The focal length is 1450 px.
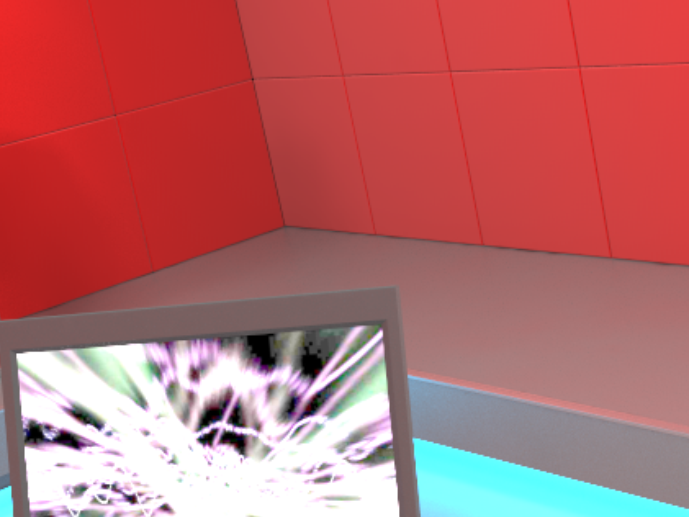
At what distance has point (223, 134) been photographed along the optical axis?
4.72m

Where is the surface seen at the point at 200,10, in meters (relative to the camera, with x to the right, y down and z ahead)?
(-0.45, -0.78, 4.64)

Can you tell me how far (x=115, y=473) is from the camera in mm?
1127

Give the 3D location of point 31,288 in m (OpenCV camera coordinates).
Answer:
(-0.91, 0.09, 4.38)

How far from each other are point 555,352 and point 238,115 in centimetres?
197

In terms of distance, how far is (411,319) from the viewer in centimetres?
352

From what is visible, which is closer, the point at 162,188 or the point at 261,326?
the point at 261,326

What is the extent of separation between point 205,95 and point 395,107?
75 cm

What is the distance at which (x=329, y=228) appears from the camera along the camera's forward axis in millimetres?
4671

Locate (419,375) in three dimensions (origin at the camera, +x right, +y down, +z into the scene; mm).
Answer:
(161, 248, 3097)

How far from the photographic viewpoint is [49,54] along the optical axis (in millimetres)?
4357

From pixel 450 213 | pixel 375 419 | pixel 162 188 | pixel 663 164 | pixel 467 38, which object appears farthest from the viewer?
pixel 162 188

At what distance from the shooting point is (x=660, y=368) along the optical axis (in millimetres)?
2828

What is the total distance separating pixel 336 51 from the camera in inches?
171

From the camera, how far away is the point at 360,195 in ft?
14.7

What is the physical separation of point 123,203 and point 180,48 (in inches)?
20.5

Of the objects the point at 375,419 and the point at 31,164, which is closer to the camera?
the point at 375,419

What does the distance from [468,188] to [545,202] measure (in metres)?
0.31

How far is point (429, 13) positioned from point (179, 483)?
299cm

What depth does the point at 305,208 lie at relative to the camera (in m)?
4.75

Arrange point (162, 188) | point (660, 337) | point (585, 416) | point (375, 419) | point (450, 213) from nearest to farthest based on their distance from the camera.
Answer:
point (375, 419), point (585, 416), point (660, 337), point (450, 213), point (162, 188)

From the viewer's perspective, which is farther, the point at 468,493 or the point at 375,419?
the point at 468,493

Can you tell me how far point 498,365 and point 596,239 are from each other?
765 mm
